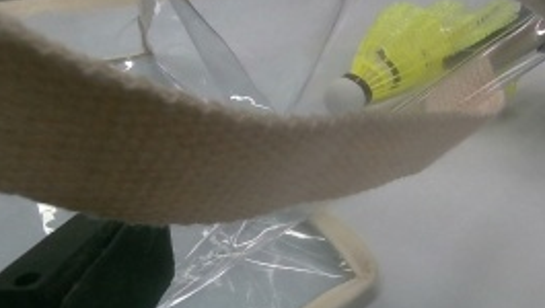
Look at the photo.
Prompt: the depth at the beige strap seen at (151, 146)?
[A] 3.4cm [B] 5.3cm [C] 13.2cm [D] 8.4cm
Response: [B] 5.3cm

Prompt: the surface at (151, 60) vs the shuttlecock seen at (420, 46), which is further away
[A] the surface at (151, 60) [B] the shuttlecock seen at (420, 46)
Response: [A] the surface at (151, 60)

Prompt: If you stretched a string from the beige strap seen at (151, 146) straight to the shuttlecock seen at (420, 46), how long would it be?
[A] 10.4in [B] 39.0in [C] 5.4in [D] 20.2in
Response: [A] 10.4in

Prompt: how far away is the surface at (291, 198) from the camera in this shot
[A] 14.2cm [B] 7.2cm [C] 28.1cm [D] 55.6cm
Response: [B] 7.2cm

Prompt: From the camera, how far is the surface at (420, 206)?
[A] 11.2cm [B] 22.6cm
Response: [B] 22.6cm

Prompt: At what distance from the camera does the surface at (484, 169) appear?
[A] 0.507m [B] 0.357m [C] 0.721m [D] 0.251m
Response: [D] 0.251m

